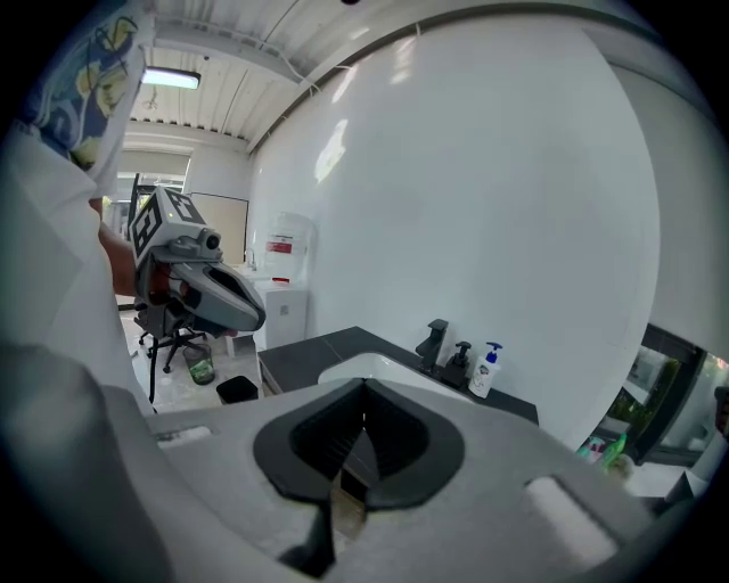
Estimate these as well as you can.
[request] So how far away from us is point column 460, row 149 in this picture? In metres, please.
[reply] 0.477 m.
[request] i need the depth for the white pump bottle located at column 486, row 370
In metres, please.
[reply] 0.401 m.
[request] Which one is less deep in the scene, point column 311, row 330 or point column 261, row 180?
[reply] Point column 311, row 330.
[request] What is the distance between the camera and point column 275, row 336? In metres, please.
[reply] 0.995 m.
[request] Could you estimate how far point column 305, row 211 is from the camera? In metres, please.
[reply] 1.132 m.
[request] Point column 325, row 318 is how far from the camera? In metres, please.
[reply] 1.015 m.
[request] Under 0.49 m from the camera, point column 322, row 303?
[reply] No.
